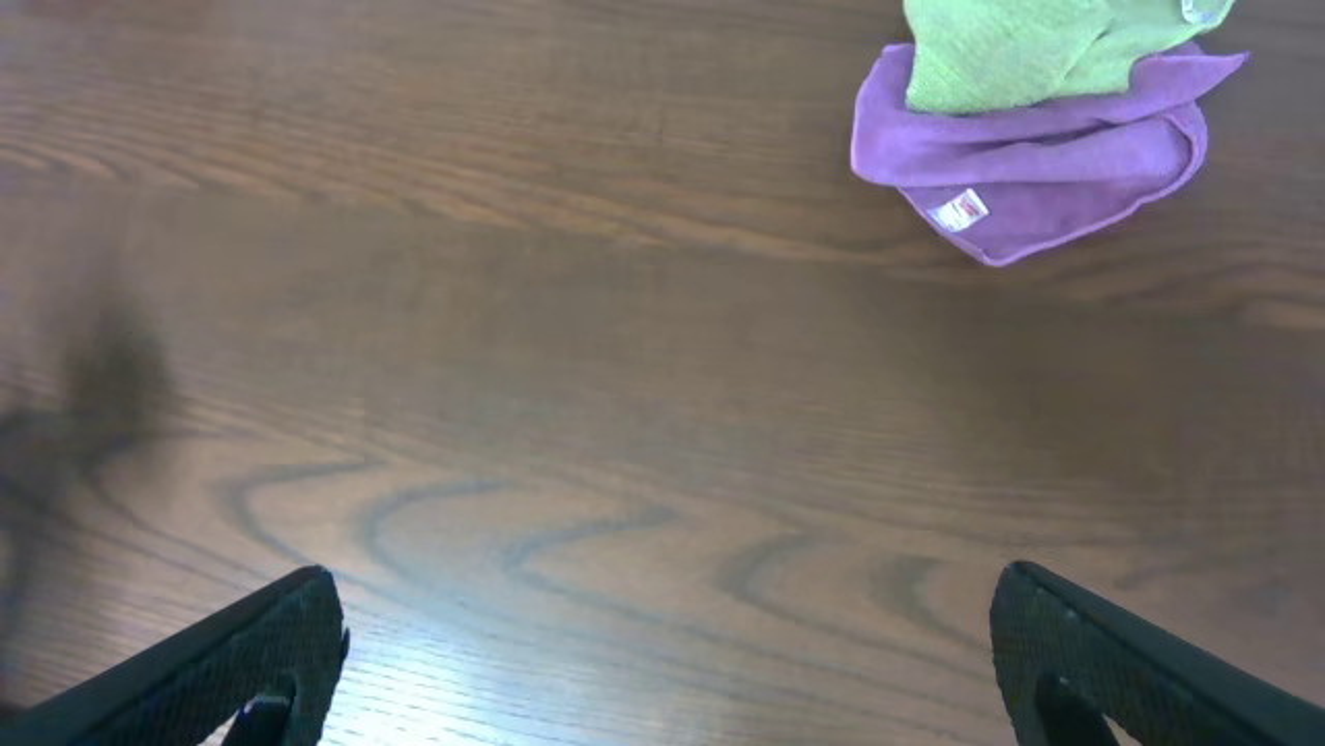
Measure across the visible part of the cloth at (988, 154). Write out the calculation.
Actual span ~ 22.6 cm
Edge pixels: (851, 156), (1203, 153)
Apparent span = sqrt((1203 - 851)**2 + (156 - 153)**2) = 352 px
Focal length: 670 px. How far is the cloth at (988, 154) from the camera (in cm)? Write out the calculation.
Depth = focal length * actual span / apparent span = 670 * 22.6 / 352 = 43.0 cm
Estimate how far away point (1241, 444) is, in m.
0.40
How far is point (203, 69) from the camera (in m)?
0.55
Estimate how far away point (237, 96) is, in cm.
53.8
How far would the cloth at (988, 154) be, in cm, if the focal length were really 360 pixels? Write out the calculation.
Depth = focal length * actual span / apparent span = 360 * 22.6 / 352 = 23.1 cm
